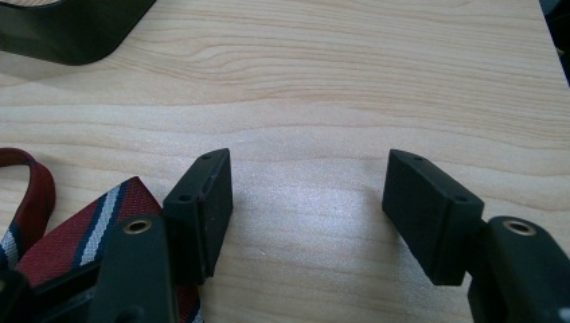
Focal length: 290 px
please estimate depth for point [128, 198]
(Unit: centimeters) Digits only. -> 8.8
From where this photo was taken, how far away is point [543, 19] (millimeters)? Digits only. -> 164
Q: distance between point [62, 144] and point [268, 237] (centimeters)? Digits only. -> 9.6
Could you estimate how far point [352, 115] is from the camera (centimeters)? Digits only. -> 13.0
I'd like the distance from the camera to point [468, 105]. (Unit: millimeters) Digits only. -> 133
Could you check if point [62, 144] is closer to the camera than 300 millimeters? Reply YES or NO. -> YES
